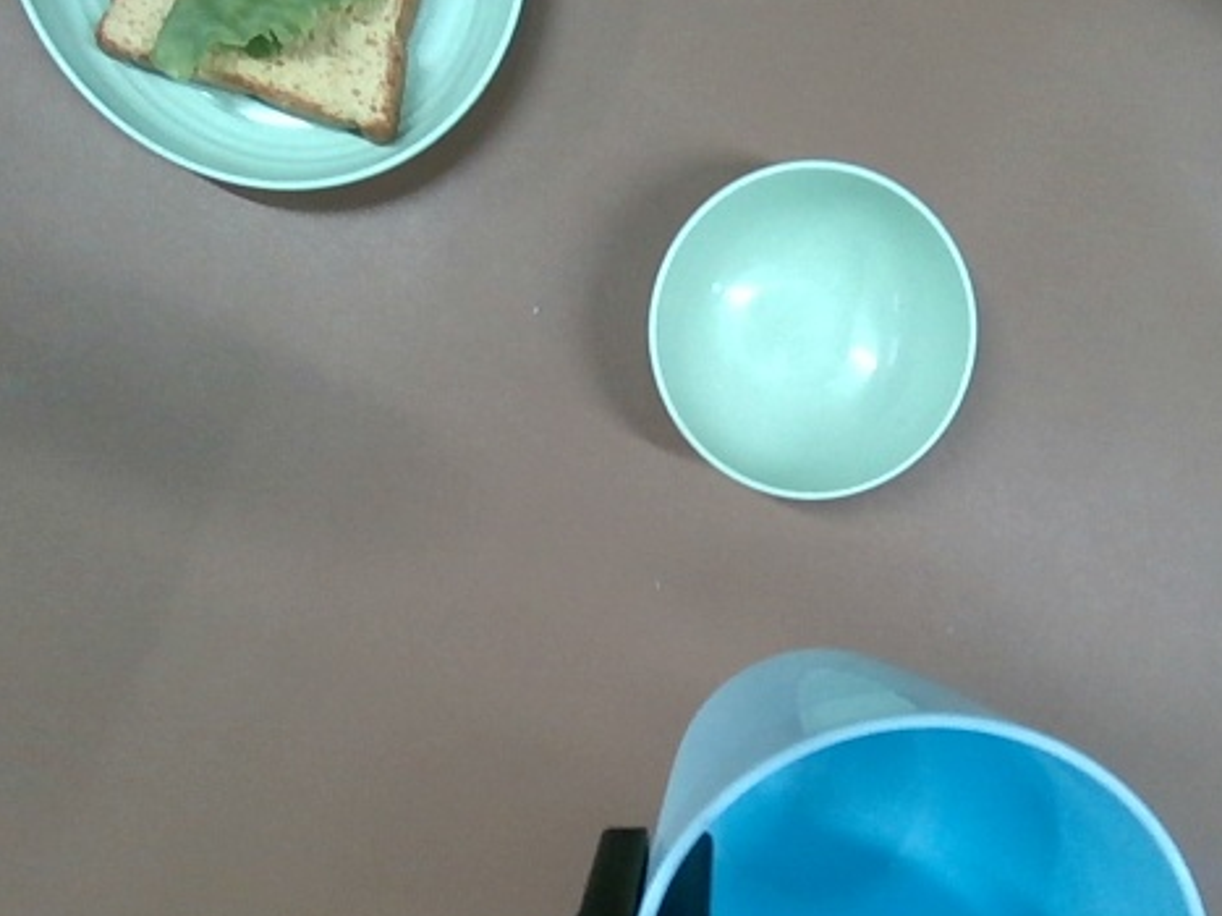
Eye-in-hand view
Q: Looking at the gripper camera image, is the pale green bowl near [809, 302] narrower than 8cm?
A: no
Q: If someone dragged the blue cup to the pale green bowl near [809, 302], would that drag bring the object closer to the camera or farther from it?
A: farther
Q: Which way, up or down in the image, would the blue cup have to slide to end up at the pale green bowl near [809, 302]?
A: up
